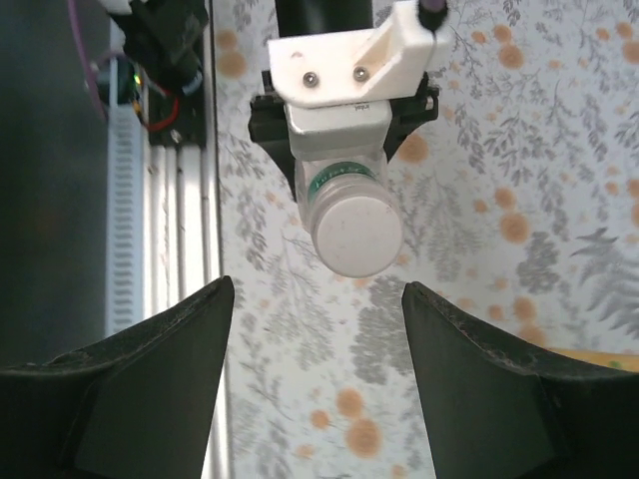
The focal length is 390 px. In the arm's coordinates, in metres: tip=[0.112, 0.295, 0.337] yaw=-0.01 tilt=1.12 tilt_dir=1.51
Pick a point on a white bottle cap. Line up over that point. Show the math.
White bottle cap: at (357, 238)
Going straight down, the gripper lands at: (293, 320)
Error right in the picture ≈ 0.018 m
Error up in the picture ≈ 0.022 m
Picture right, in the arm's axes = (cos(yaw), sin(yaw)) = (cos(-0.01), sin(-0.01)) = (1.000, -0.010)
Picture up, in the arm's axes = (-sin(yaw), cos(yaw)) = (0.010, 1.000)
Move = error right × picture right + error up × picture up = 0.018 × (1.000, -0.010) + 0.022 × (0.010, 1.000) = (0.018, 0.022) m
Goal = tip + move = (0.112, 0.295) + (0.018, 0.022) = (0.130, 0.317) m
Distance to move = √(0.018² + 0.022²) = 0.028 m
Already lined up (within 0.02 m)? 0.028 ≥ 0.02, so no
